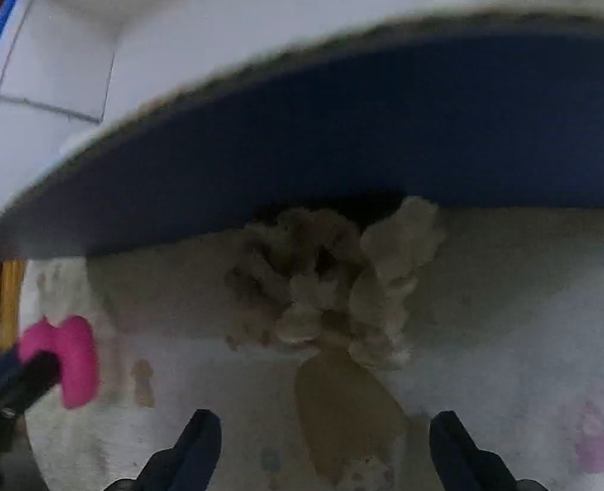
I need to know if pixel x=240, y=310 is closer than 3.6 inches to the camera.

no

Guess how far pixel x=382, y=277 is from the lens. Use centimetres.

10.8 centimetres

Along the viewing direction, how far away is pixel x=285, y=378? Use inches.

5.8 inches

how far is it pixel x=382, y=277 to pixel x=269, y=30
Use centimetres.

15.8 centimetres

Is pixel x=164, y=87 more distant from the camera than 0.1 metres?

yes

